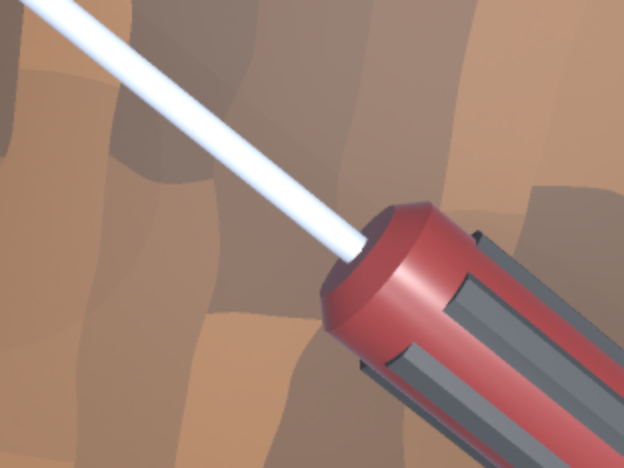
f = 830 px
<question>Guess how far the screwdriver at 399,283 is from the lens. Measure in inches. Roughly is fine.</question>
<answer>4 inches</answer>
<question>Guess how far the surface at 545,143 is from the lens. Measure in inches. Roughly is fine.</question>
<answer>4 inches</answer>
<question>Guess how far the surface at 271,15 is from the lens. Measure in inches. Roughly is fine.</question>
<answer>4 inches</answer>
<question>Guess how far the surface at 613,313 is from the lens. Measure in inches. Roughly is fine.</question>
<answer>5 inches</answer>
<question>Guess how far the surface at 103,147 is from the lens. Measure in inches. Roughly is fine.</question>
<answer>4 inches</answer>
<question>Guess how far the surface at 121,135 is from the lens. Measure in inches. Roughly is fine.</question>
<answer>4 inches</answer>
